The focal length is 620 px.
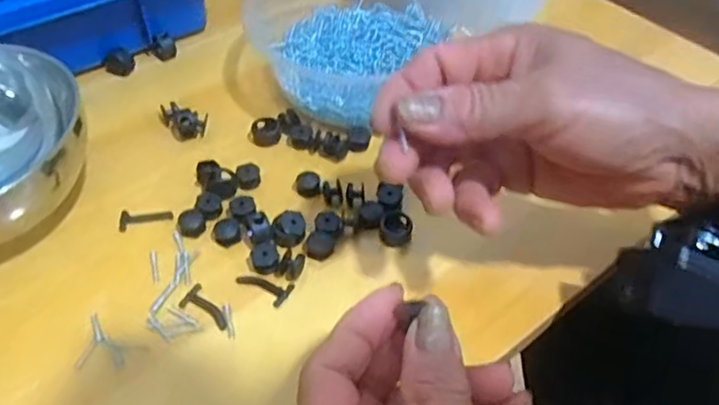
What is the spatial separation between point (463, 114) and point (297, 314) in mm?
125

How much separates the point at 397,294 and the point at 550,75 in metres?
0.097

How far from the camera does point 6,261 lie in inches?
12.16

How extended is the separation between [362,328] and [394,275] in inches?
3.55

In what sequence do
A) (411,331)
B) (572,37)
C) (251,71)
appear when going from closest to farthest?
(411,331), (572,37), (251,71)

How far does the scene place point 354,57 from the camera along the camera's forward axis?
398 millimetres

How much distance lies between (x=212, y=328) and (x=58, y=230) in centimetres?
10.6

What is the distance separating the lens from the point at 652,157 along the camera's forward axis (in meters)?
0.223

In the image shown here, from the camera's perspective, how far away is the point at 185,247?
1.037ft

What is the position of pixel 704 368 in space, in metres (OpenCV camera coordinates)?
(0.229, 0.110, 0.409)

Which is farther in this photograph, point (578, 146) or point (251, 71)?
point (251, 71)

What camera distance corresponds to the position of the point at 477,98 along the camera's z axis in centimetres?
22.9

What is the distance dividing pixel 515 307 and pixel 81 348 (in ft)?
0.661

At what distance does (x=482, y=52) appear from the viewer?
0.802ft

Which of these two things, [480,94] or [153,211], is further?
[153,211]

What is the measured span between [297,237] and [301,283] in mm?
24

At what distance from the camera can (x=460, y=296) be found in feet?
0.985

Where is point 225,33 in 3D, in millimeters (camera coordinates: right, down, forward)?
(-94, -119, 434)

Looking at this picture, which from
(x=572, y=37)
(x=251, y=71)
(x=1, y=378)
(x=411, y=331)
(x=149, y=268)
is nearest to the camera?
(x=411, y=331)

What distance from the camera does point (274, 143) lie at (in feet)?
1.205

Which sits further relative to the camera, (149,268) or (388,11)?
(388,11)

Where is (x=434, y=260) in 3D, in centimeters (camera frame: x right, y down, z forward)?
(3.8, 2.9, 31.0)

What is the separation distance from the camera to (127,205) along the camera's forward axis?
335 mm
